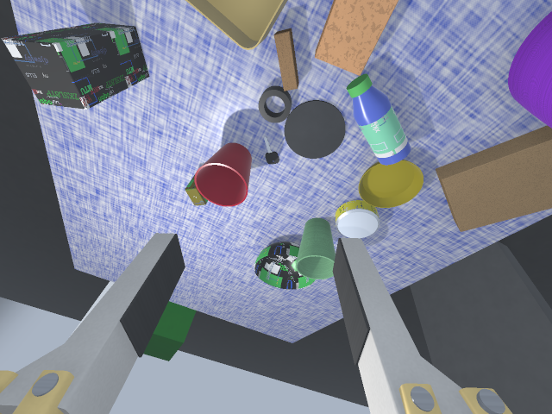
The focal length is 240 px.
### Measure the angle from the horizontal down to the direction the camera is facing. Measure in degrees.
47 degrees

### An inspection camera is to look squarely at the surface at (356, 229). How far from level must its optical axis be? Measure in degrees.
90 degrees

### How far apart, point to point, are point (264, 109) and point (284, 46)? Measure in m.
0.089 metres

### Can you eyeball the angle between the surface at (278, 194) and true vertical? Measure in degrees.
90 degrees

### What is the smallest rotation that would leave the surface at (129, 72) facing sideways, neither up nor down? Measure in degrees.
0 degrees

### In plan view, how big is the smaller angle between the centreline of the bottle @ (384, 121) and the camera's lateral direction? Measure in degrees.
52 degrees

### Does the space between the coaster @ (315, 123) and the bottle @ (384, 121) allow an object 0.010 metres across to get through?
yes

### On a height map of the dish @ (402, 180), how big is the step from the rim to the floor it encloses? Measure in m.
0.019 metres

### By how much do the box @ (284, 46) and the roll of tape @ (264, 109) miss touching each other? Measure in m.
0.006 metres

